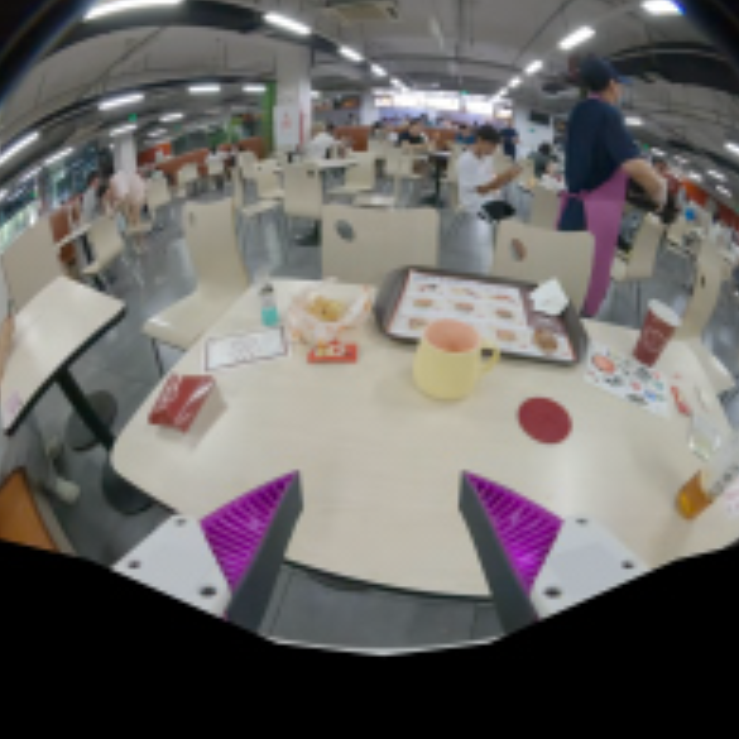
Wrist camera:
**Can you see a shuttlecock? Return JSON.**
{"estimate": false}

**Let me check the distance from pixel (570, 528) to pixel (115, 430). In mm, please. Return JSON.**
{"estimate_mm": 1929}

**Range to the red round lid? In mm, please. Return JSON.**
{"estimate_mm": 447}

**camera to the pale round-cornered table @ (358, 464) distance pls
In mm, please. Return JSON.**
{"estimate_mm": 408}

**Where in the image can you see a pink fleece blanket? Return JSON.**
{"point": null}

